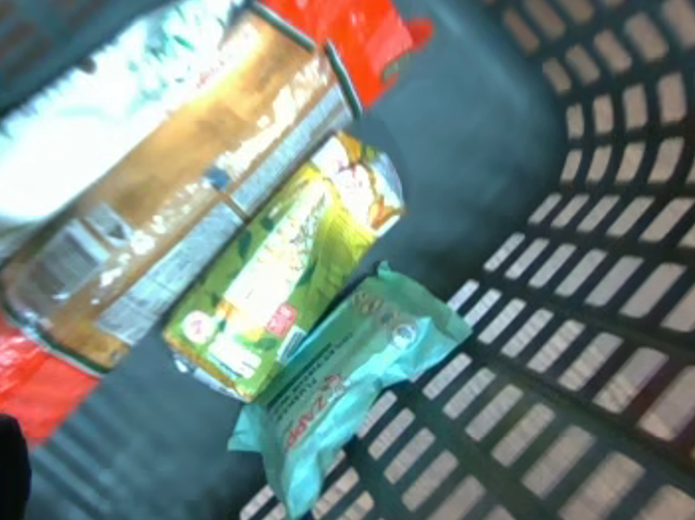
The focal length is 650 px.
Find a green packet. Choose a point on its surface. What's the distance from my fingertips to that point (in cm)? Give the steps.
Where the fingertips would meet: at (348, 452), depth ~ 9.5 cm
Green packet: at (395, 331), depth ~ 30.4 cm
Forward = object depth - fingertip depth = 30.4 - 9.5 = 20.9 cm
Right of the fingertips ~ 2.0 cm
Down from the fingertips ~ 1.6 cm
Distance = sqrt(forward**2 + right**2 + down**2) = sqrt(20.9**2 + 2.0**2 + 1.6**2) = 21.1 cm
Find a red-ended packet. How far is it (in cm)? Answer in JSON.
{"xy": [10, 352], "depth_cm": 28.3}
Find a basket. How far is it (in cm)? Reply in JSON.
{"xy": [680, 115], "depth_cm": 29.3}
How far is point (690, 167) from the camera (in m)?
0.278
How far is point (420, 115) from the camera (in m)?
0.367
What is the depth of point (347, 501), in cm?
27.5
